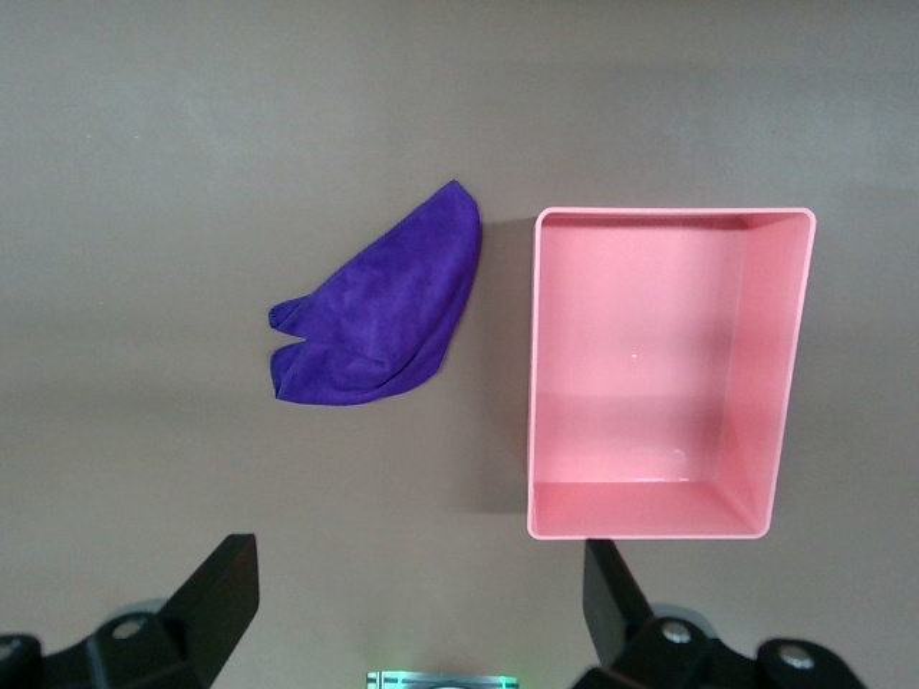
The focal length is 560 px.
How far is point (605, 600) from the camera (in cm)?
12.5
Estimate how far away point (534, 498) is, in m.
0.611
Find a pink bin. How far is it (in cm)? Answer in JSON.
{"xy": [668, 307], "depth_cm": 59.2}
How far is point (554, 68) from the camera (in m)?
0.537
